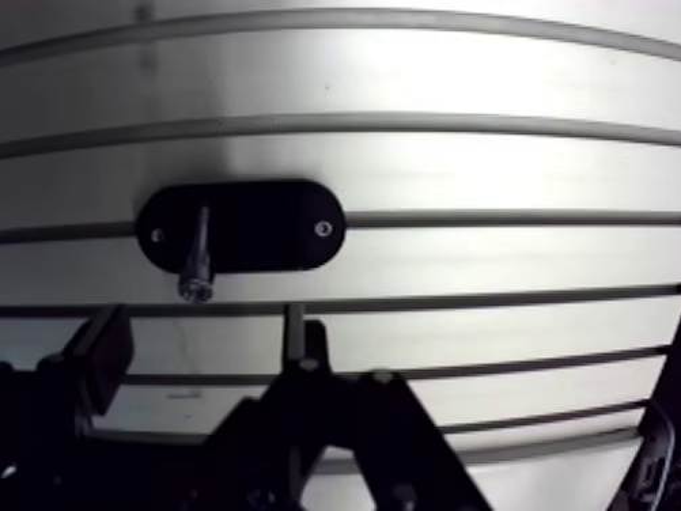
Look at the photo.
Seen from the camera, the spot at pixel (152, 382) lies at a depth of 302 millimetres.
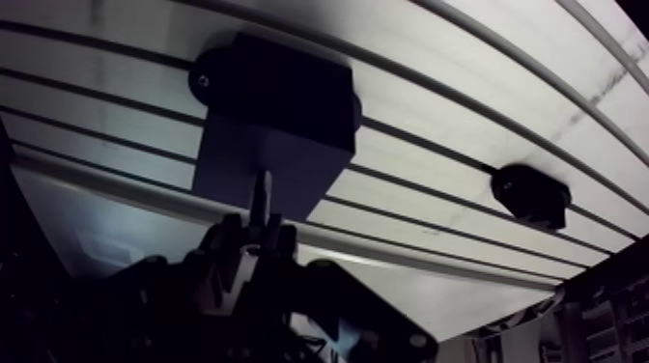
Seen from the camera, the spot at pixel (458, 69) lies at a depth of 214 millimetres.
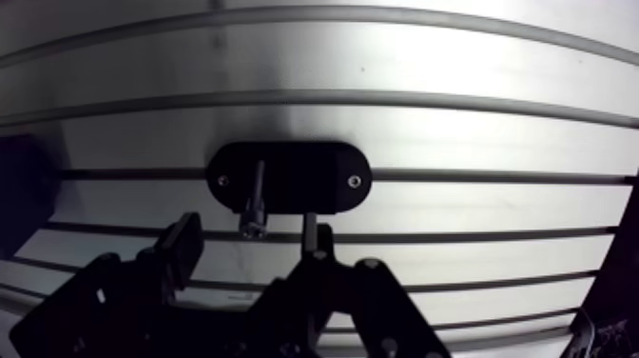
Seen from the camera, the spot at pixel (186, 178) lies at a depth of 241 millimetres.
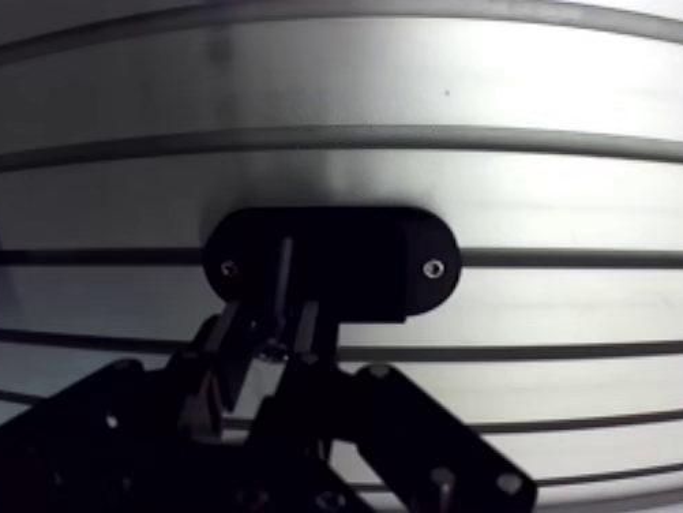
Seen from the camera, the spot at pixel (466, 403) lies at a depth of 247 millimetres.
